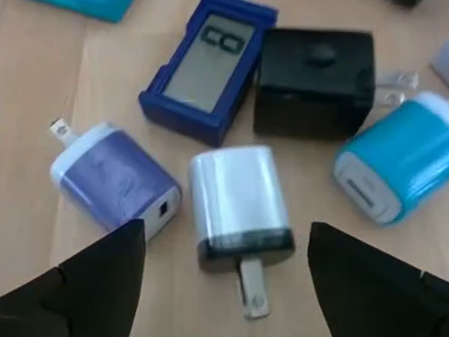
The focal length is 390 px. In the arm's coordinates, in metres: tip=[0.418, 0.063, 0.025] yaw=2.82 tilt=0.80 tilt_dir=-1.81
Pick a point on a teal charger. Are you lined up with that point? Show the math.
Teal charger: at (405, 159)
Where the gripper would land if lowered straight down: (225, 239)
Offset right in the picture ≈ 0.057 m
Offset up in the picture ≈ 0.024 m
Picture right, in the arm's axes = (cos(yaw), sin(yaw)) = (cos(2.82), sin(2.82)) = (-0.949, 0.316)
Picture up, in the arm's axes = (-sin(yaw), cos(yaw)) = (-0.316, -0.949)
Move = offset right · picture right + offset up · picture up = 0.057 · (-0.949, 0.316) + 0.024 · (-0.316, -0.949) = (-0.062, -0.005) m
Target = tip + move = (0.418, 0.063) + (-0.062, -0.005) = (0.356, 0.058) m
Length of the move = √((-0.062)² + (-0.005)²) = 0.062 m
Lined up (within 0.02 m)? 0.062 ≥ 0.02, so no
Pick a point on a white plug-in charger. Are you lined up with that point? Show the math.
White plug-in charger: at (242, 207)
Where the gripper would land if lowered straight down: (225, 239)
Offset right in the picture ≈ 0.006 m
Offset up in the picture ≈ 0.010 m
Picture right, in the arm's axes = (cos(yaw), sin(yaw)) = (cos(2.82), sin(2.82)) = (-0.949, 0.316)
Picture up, in the arm's axes = (-sin(yaw), cos(yaw)) = (-0.316, -0.949)
Move = offset right · picture right + offset up · picture up = 0.006 · (-0.949, 0.316) + 0.010 · (-0.316, -0.949) = (-0.009, -0.008) m
Target = tip + move = (0.418, 0.063) + (-0.009, -0.008) = (0.409, 0.055) m
Length of the move = √((-0.009)² + (-0.008)²) = 0.012 m
Lined up (within 0.02 m)? 0.012 < 0.02, so yes
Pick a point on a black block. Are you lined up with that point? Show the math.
Black block: at (316, 65)
Where the gripper would land if lowered straight down: (225, 239)
Offset right in the picture ≈ 0.034 m
Offset up in the picture ≈ 0.059 m
Picture right, in the arm's axes = (cos(yaw), sin(yaw)) = (cos(2.82), sin(2.82)) = (-0.949, 0.316)
Picture up, in the arm's axes = (-sin(yaw), cos(yaw)) = (-0.316, -0.949)
Move = offset right · picture right + offset up · picture up = 0.034 · (-0.949, 0.316) + 0.059 · (-0.316, -0.949) = (-0.051, -0.045) m
Target = tip + move = (0.418, 0.063) + (-0.051, -0.045) = (0.367, 0.018) m
Length of the move = √((-0.051)² + (-0.045)²) = 0.068 m
Lined up (within 0.02 m)? 0.068 ≥ 0.02, so no
